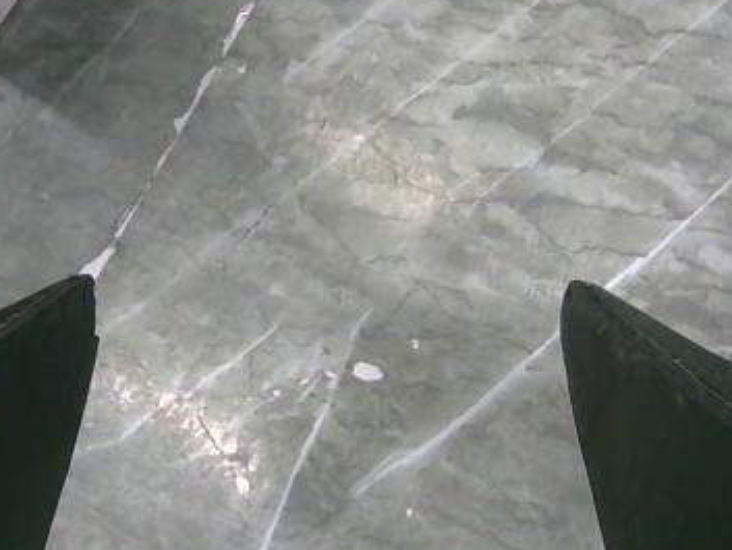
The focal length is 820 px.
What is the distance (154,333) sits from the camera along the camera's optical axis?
23.7 cm

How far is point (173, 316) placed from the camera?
237 mm

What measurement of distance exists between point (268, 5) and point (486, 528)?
6.37 inches

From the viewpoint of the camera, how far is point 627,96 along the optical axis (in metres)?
0.226

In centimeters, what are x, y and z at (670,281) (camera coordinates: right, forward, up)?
(8.1, 21.9, -0.1)

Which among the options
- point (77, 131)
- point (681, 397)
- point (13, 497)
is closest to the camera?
point (681, 397)

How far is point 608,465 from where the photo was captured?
0.126 metres

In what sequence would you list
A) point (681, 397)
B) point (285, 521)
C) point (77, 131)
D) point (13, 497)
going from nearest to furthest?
point (681, 397) < point (13, 497) < point (285, 521) < point (77, 131)

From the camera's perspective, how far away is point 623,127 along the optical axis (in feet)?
0.737

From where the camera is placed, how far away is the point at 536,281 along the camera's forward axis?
0.224 metres

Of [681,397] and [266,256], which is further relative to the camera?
[266,256]

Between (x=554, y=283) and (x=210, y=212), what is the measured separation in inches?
3.94

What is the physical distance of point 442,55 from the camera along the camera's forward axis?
0.768 feet

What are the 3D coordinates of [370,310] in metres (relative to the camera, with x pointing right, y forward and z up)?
(0.001, 0.229, -0.009)

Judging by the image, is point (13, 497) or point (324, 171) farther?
point (324, 171)

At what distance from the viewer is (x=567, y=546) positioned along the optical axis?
21.6 centimetres

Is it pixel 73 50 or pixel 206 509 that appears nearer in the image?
pixel 206 509

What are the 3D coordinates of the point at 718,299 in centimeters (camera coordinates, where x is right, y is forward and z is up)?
(9.3, 21.7, -0.6)

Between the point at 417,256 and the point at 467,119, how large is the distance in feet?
0.137

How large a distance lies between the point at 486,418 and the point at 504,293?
3.4cm

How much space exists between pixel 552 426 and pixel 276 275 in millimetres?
86

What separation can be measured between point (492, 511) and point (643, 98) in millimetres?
119

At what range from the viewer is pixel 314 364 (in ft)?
0.755
